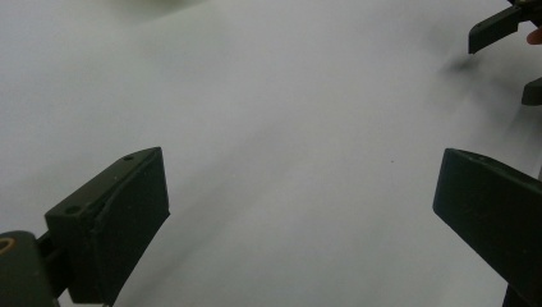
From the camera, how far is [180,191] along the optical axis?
145mm

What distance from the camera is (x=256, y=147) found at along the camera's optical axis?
0.168 metres

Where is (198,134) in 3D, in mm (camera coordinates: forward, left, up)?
(159, 42, 11)

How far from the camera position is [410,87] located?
9.39 inches

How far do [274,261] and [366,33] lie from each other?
20.9cm

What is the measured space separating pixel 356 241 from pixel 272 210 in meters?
0.054

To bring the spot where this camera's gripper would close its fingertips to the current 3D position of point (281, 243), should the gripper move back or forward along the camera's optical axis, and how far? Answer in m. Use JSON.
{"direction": "forward", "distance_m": 0.039}

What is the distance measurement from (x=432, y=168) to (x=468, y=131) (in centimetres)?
6.7

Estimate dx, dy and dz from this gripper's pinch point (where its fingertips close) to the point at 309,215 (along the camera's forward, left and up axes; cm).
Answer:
(5.0, -1.3, -3.4)

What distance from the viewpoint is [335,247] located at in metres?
0.160

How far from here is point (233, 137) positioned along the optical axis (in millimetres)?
165

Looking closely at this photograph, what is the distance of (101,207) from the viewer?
0.062 metres

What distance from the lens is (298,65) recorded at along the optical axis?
0.204 m

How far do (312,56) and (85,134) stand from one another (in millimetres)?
159

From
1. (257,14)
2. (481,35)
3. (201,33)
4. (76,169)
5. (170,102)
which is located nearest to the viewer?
(76,169)

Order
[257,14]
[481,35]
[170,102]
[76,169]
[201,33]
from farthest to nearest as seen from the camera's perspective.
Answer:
1. [481,35]
2. [257,14]
3. [201,33]
4. [170,102]
5. [76,169]

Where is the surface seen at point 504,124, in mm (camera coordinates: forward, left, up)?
(261, -221, 28)

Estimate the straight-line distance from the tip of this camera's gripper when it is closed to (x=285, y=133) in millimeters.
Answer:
68

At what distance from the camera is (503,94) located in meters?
0.280

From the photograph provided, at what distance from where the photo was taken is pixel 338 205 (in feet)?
0.560

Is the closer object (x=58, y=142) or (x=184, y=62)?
(x=58, y=142)

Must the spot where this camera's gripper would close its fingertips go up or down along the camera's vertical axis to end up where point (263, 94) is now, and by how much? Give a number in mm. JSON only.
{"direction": "up", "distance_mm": 42}

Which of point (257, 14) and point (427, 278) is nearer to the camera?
point (427, 278)

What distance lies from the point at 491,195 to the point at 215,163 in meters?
0.122

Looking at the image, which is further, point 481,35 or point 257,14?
point 481,35

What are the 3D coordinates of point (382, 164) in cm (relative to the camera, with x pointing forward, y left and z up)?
(19.5, -7.8, -0.7)

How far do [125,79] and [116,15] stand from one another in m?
0.048
